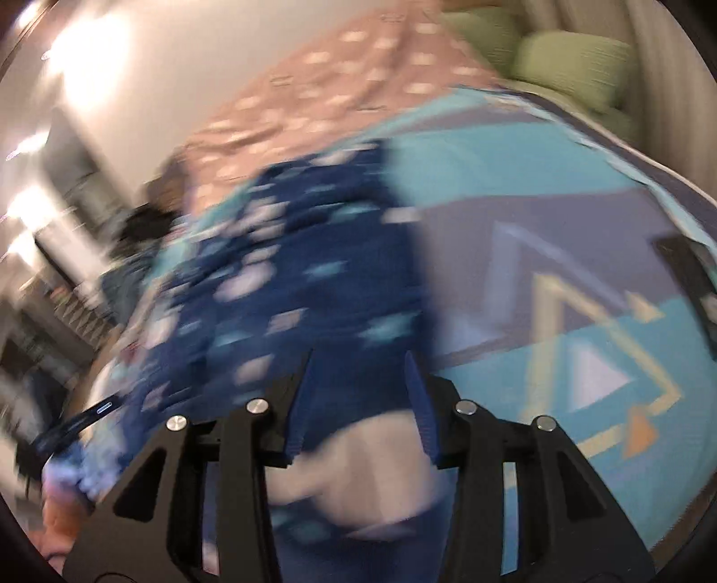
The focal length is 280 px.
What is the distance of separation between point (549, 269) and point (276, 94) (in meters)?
1.302

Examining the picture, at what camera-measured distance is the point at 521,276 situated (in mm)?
188

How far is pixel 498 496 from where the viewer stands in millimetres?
41

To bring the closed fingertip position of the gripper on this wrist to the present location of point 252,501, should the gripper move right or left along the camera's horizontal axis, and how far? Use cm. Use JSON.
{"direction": "left", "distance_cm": 2.4}

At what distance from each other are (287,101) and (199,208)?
654 millimetres

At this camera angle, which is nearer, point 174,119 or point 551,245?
point 551,245

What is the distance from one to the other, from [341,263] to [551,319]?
0.601ft

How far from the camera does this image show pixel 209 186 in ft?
3.790

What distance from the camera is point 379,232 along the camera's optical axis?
262 mm

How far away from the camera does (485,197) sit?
0.269 metres

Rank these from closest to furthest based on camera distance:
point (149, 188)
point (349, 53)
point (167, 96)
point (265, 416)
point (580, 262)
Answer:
1. point (265, 416)
2. point (580, 262)
3. point (349, 53)
4. point (167, 96)
5. point (149, 188)

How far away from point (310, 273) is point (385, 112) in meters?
0.800

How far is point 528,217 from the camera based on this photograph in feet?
0.765

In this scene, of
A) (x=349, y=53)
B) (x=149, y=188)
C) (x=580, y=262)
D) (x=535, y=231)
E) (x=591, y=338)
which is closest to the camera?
(x=591, y=338)

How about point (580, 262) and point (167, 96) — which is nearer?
point (580, 262)

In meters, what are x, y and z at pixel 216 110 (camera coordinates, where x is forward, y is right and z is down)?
(1.116, -0.771, -0.928)

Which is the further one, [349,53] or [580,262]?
[349,53]

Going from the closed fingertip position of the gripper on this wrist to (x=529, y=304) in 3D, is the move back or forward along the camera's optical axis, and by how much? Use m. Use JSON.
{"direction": "forward", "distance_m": 0.040}

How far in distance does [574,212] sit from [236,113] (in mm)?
1420

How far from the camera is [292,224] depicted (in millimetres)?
334

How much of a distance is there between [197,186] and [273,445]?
1.512 m

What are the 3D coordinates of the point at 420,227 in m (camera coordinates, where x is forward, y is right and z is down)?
(0.258, 0.058, -0.054)

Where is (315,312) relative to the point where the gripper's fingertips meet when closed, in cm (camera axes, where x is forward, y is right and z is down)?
(9.0, -3.7, -1.3)

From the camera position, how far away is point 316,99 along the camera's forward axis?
97.2 cm

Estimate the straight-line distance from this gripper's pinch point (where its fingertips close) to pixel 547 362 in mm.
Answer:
117

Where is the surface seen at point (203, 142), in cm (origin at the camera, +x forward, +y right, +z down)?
(114.1, -82.2, -74.5)

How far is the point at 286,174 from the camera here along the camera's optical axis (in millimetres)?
456
